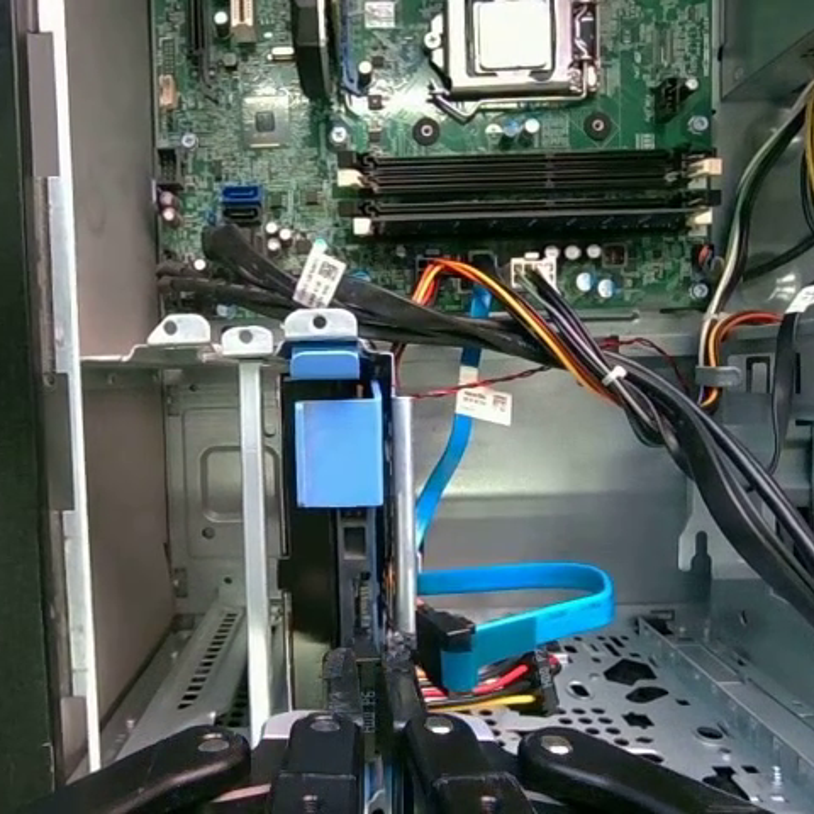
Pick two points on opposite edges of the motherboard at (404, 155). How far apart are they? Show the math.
True span ≈ 23.4 cm
Edges: (158, 155), (711, 155)
Apparent span = 711 - 158 = 553 px
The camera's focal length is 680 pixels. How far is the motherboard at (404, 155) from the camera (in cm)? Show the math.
Depth = focal length × true span / apparent span = 680 × 23.4 / 553 = 28.8 cm
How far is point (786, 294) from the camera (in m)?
0.299
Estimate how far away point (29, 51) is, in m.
0.146
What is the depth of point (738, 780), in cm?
19.9
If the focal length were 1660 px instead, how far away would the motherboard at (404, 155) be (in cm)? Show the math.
Depth = focal length × true span / apparent span = 1660 × 23.4 / 553 = 70.2 cm
